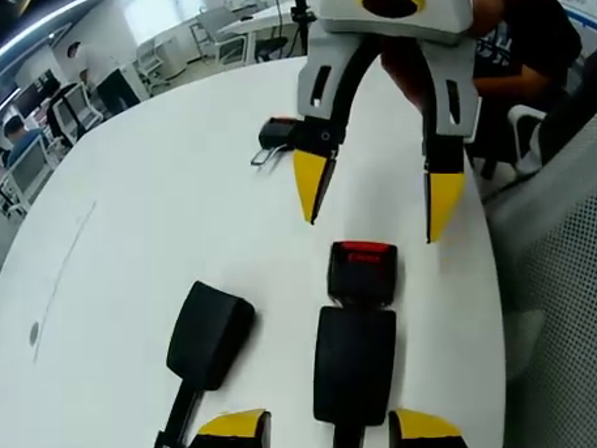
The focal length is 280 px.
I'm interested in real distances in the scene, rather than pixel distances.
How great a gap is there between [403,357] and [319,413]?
7.0 cm

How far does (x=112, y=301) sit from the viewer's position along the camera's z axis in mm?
248

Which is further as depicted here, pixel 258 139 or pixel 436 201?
pixel 258 139

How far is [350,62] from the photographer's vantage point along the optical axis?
0.468 feet

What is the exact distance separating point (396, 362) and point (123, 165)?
521mm

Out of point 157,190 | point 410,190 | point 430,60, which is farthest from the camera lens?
point 157,190

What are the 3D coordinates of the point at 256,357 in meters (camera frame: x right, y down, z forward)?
(-0.033, 0.096, 0.184)

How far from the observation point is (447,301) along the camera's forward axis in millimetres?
179

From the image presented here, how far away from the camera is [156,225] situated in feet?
0.98

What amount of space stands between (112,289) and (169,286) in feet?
0.30

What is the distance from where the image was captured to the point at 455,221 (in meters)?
0.22

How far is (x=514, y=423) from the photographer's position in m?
0.12

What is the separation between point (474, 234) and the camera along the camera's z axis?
20.7 cm

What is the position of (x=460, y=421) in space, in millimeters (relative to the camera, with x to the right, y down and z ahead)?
(106, 126, 124)

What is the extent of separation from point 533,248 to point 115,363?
0.40m

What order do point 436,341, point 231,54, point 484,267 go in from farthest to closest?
point 231,54, point 484,267, point 436,341

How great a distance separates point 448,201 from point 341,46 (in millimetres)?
112

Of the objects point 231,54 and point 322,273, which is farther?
point 231,54

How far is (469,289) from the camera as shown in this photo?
0.588 feet

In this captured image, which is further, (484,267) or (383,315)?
(484,267)

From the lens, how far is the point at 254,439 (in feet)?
0.22

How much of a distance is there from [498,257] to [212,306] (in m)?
0.25

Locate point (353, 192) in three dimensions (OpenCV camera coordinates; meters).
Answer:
(0.052, -0.031, 0.261)
